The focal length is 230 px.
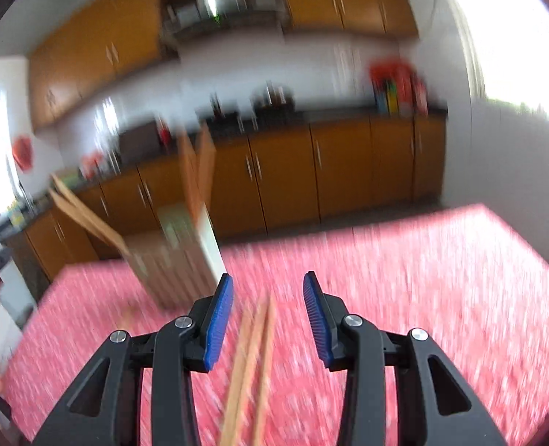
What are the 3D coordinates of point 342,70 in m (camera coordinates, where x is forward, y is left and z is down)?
(1.604, -0.608, -1.347)

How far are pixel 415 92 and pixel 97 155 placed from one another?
290.4 cm

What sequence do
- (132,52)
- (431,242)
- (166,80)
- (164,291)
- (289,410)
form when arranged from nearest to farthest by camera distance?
(289,410) → (164,291) → (431,242) → (132,52) → (166,80)

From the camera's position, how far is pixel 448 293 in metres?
0.27

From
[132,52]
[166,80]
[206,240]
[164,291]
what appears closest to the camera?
[206,240]

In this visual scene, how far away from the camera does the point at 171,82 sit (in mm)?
1521

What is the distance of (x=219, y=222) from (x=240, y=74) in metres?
1.23

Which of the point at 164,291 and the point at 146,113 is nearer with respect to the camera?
the point at 164,291

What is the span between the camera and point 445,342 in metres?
0.20

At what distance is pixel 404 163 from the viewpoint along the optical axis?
144.6 centimetres

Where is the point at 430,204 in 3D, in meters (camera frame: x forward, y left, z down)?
(1.664, -1.395, -0.166)

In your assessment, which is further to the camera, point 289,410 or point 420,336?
point 289,410

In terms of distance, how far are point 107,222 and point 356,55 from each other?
101.63 inches

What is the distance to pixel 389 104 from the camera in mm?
1552

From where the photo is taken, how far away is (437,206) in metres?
1.62

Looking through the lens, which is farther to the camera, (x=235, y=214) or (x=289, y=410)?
(x=235, y=214)

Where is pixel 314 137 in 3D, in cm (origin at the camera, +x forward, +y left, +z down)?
(133.2, -25.4, -53.4)

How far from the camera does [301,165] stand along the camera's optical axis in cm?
141.3

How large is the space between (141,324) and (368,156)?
1.54m

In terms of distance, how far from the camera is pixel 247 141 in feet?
4.30

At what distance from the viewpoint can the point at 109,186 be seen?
1311 millimetres

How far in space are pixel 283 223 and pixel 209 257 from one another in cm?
134.3

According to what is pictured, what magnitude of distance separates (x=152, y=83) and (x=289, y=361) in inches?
85.41
